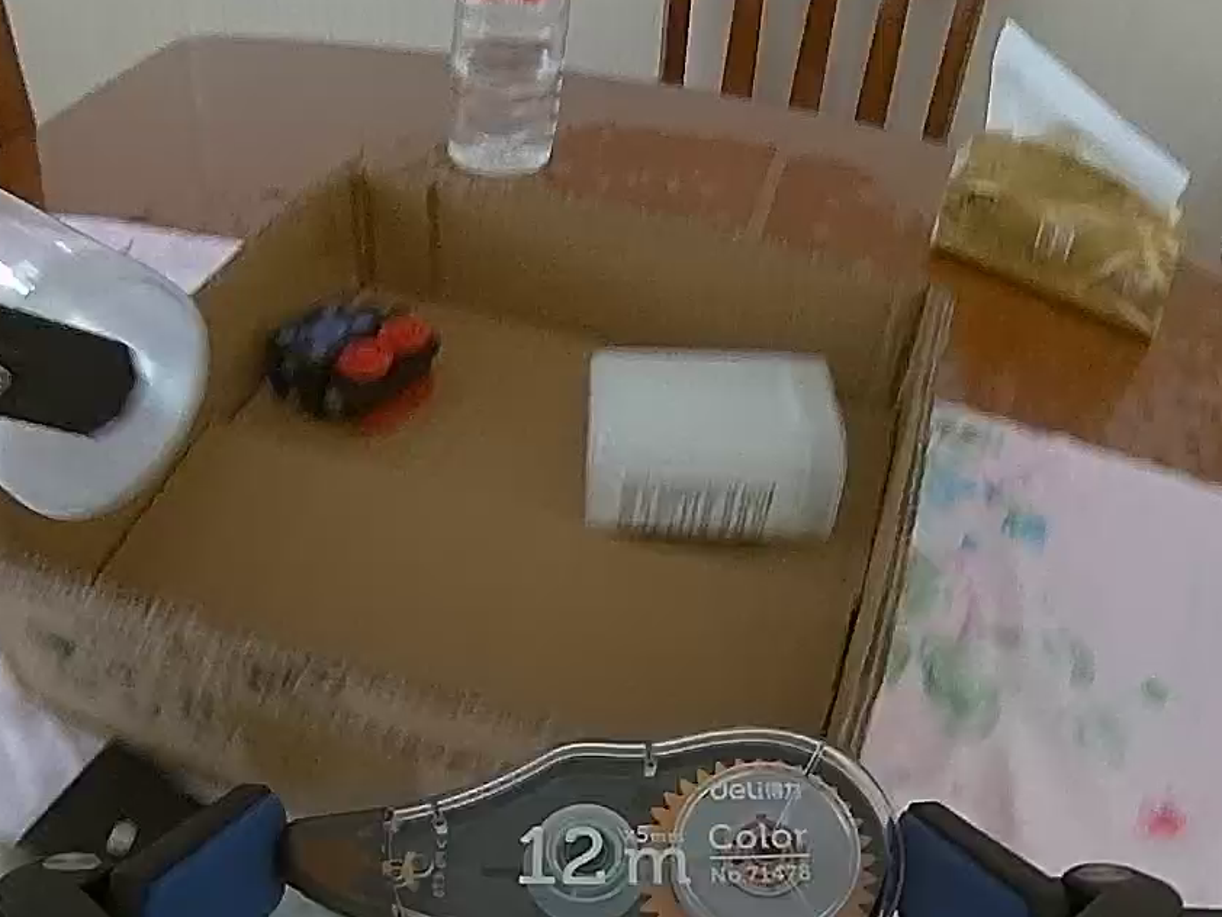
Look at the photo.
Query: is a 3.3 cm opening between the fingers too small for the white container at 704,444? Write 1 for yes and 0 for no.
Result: 1
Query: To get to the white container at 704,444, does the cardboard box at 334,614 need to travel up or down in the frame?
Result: up
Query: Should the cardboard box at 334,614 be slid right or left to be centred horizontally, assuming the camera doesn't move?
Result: right
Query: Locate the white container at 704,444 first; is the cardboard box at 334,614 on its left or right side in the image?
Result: left
